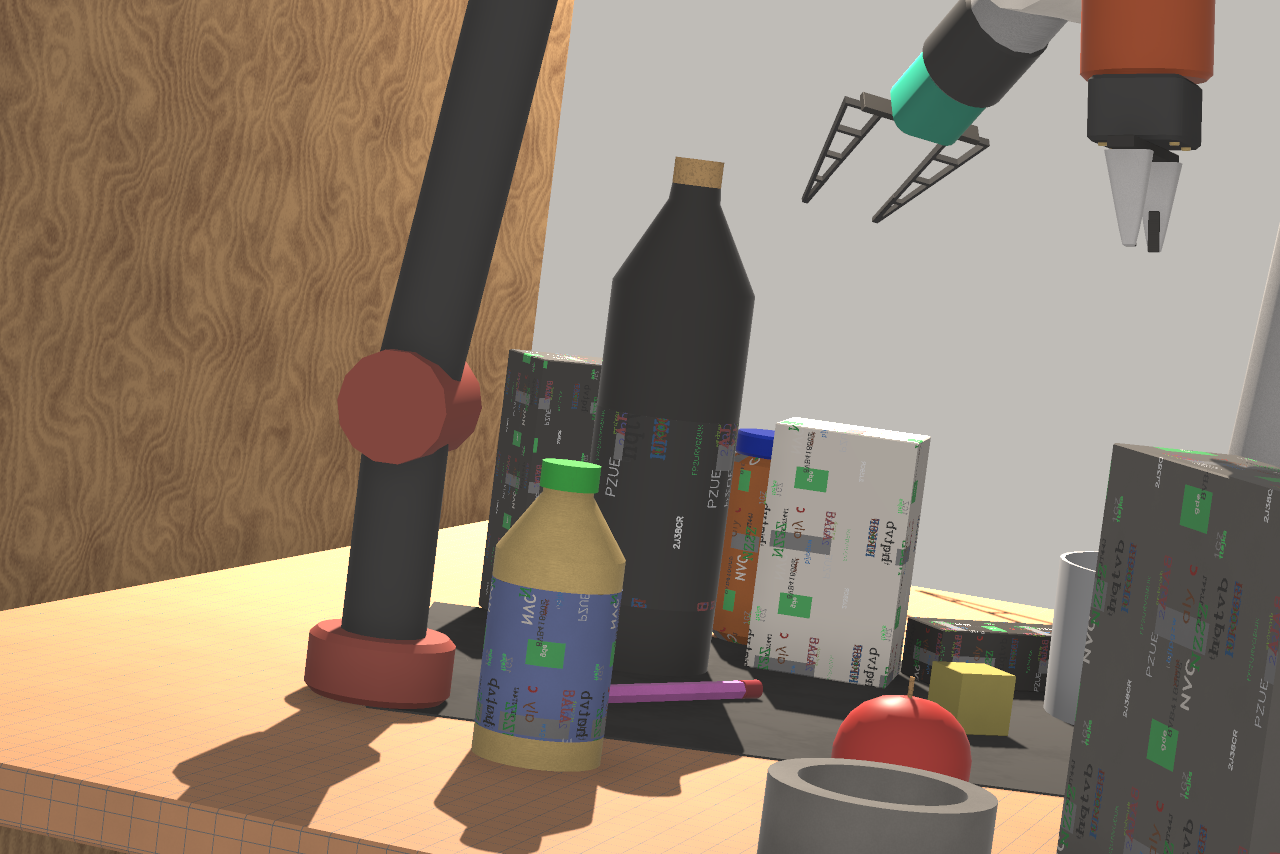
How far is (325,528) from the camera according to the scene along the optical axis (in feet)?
7.119

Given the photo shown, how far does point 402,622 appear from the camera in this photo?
1617 millimetres

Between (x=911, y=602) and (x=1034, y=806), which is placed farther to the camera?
(x=911, y=602)

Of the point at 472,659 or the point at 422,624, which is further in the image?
the point at 472,659

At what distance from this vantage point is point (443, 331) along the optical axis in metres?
1.601

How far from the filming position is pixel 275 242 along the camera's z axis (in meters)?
2.027

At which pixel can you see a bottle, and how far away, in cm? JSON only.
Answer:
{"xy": [551, 629], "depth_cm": 149.6}

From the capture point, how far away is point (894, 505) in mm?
1862

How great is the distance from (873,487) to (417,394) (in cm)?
38.2

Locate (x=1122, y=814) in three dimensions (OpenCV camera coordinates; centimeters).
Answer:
(21.5, 17.3, 134.3)

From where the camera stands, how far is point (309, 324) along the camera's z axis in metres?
2.095

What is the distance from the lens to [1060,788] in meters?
1.619

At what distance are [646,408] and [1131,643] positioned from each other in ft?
1.680

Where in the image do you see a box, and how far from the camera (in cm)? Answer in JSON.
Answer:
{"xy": [837, 551], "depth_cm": 187.1}

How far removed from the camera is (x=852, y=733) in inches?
57.47

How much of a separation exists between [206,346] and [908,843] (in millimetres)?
816

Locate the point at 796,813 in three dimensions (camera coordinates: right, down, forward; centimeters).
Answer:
(6.7, 16.7, 129.6)

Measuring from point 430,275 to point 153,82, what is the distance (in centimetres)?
33.2

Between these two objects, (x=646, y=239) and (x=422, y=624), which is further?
(x=646, y=239)
